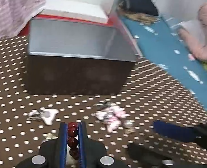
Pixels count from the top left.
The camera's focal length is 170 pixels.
The spot at pixel <21, 64> is at a depth of ten inches.
Seen from the camera, the blue cover near <185, 64> lies at a depth of forty-five inches.
Measured from the camera, the spot at pixel <45, 42> is eight inches away.
By my estimate, the spot at pixel <150, 21> is fifty-six inches from the camera.
From the lens, the spot at pixel <97, 120> is about nine inches away.
